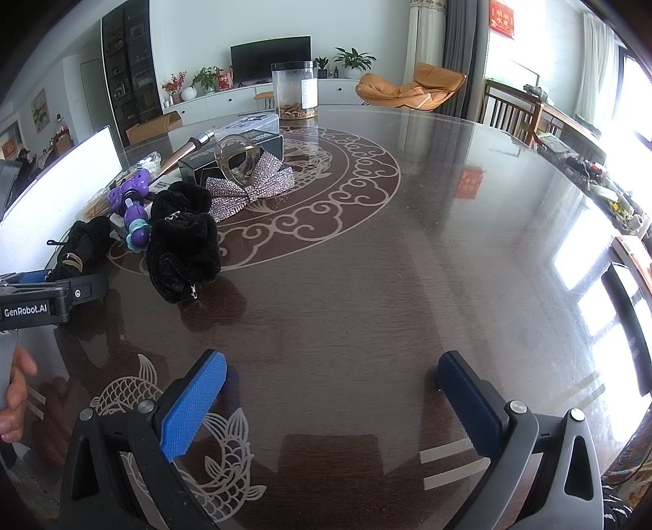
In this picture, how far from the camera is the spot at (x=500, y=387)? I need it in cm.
10.3 centimetres
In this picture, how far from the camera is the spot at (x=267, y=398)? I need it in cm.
10.5 centimetres
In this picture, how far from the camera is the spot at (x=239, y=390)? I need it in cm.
10.7 centimetres
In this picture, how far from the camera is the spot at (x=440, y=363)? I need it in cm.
10.7 centimetres
